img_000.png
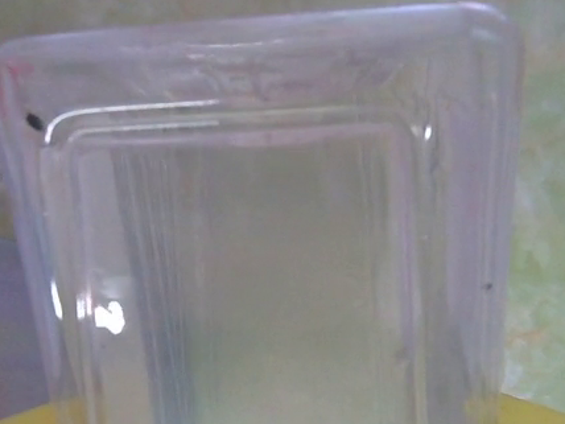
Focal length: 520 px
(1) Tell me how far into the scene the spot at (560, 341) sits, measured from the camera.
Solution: ~12.1 in
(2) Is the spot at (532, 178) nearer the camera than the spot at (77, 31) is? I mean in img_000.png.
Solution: Yes
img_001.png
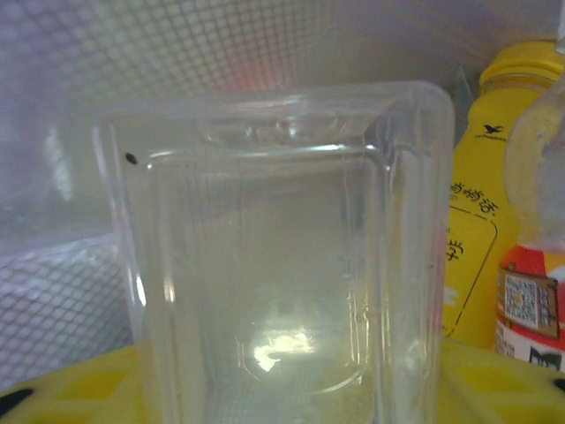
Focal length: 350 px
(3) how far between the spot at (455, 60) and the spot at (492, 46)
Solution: ~0.8 in
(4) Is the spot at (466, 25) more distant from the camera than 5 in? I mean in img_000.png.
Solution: Yes
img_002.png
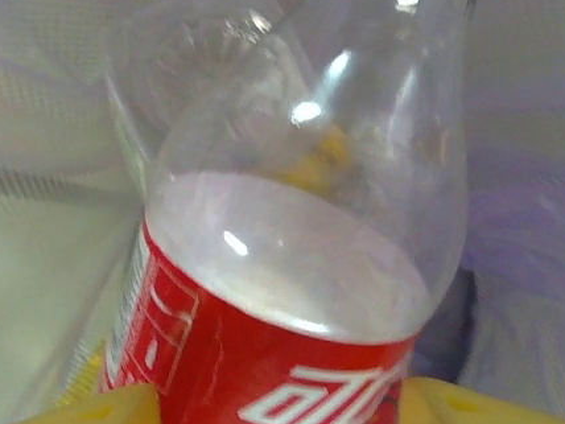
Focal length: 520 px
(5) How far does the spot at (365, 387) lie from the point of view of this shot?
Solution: ~3.7 in
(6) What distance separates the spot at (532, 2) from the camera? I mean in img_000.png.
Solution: ~13.4 in
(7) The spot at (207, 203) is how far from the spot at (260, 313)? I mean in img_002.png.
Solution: ~0.8 in
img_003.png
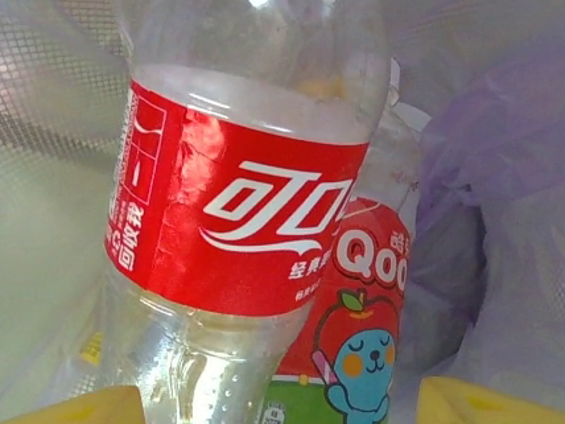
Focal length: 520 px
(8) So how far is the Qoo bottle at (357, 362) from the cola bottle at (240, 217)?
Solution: ~4.3 in
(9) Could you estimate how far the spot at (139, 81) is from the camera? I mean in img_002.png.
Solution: ~6.1 in
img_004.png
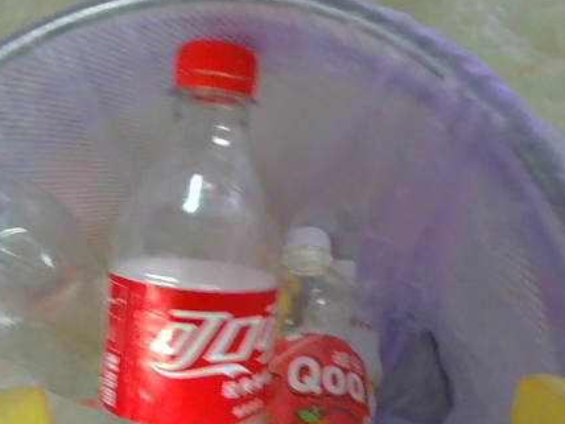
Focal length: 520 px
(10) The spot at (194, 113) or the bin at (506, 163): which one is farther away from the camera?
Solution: The spot at (194, 113)
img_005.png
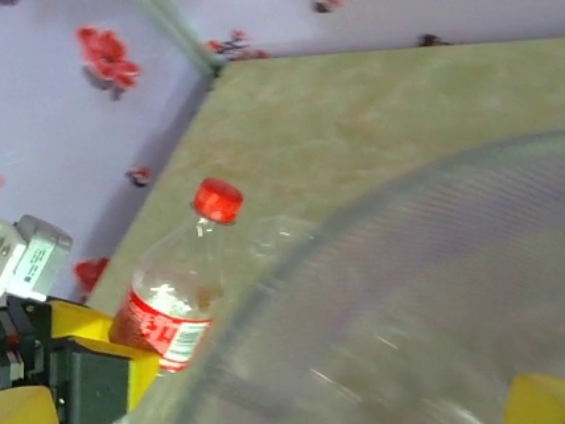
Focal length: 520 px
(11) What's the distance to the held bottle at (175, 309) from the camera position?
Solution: ~12.8 in
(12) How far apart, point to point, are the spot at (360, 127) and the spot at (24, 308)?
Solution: ~16.6 in
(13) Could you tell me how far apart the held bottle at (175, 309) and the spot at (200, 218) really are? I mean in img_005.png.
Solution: ~2.4 in
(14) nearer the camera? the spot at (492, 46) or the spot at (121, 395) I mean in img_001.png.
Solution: The spot at (121, 395)
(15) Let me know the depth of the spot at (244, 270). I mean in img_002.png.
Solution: ~3.2 in
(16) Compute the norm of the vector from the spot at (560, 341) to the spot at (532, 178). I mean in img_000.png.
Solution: ~3.9 in
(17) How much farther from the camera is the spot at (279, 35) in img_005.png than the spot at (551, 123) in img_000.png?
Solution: 17.1 in
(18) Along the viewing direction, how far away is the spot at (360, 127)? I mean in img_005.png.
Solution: ~24.3 in
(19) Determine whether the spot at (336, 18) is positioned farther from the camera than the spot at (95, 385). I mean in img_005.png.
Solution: Yes
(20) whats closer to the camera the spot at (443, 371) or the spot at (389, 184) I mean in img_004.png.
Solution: The spot at (389, 184)
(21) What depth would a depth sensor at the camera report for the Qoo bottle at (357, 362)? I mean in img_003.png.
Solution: ~7.8 in
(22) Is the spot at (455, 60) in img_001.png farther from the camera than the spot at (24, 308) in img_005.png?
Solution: No
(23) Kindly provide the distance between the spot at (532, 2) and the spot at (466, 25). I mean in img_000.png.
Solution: ~1.9 in
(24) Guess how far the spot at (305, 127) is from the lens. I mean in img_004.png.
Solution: ~8.5 in
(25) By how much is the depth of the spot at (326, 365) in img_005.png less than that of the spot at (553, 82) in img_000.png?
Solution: 3.7 in
